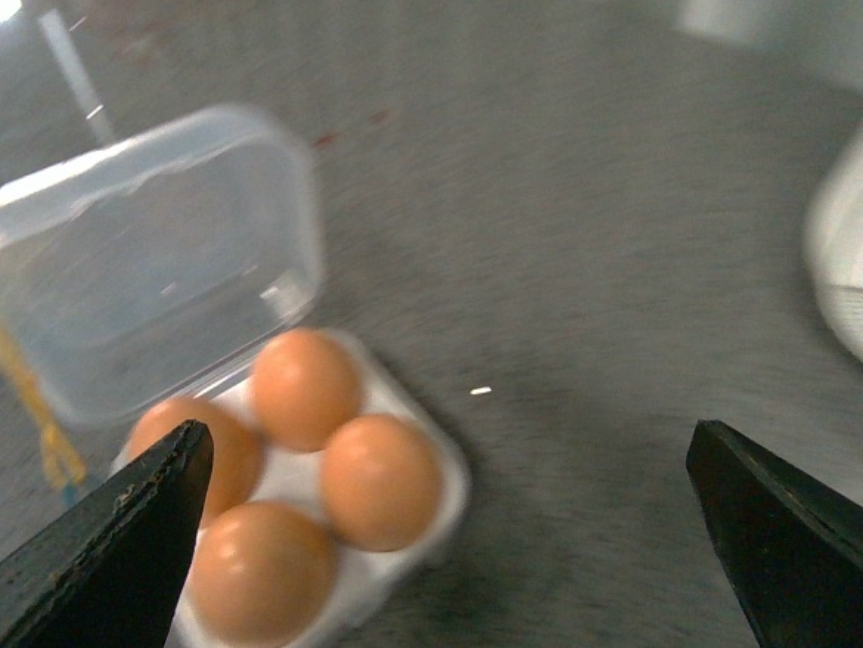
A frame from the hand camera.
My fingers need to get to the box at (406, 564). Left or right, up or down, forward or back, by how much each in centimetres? 0.3 left, then 9.3 down, then 4.3 forward
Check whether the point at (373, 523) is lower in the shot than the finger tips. yes
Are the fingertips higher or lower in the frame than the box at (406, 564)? higher
